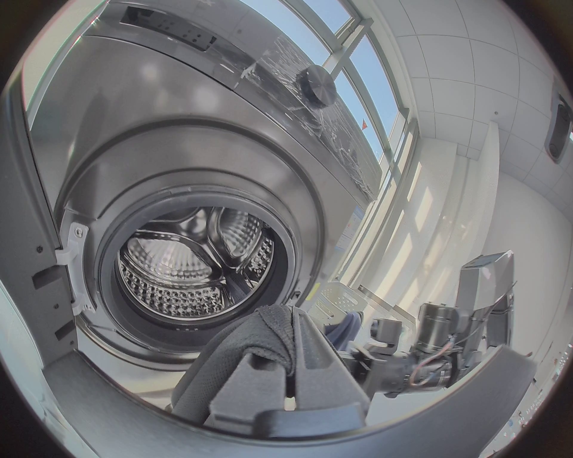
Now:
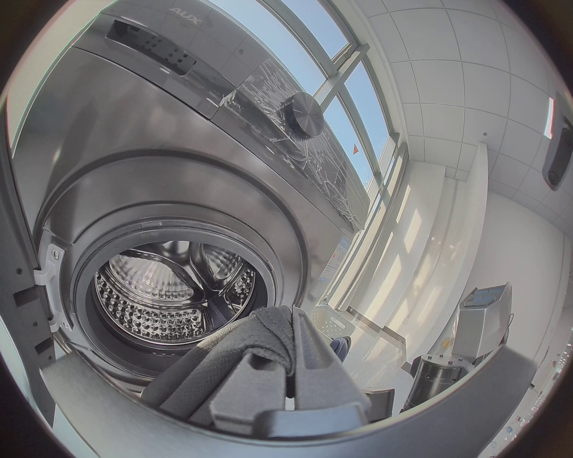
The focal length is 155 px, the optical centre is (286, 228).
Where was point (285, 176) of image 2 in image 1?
[302, 143]
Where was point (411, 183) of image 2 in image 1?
[422, 160]
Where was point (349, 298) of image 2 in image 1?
[360, 276]
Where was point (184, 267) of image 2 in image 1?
[203, 246]
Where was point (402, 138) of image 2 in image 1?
[412, 114]
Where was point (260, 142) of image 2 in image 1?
[279, 109]
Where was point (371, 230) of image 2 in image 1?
[382, 208]
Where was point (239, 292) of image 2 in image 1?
[256, 268]
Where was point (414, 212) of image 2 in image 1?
[425, 190]
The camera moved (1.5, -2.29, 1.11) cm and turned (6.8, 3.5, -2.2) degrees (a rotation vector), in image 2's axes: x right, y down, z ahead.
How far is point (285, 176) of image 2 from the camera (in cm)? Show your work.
Match in image 1: (302, 143)
Lens distortion: too large to triangulate
Depth by eye ≈ 18.8 cm
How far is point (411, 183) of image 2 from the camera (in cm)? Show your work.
Match in image 1: (422, 160)
Lens distortion: too large to triangulate
Depth by eye ≈ 214.5 cm
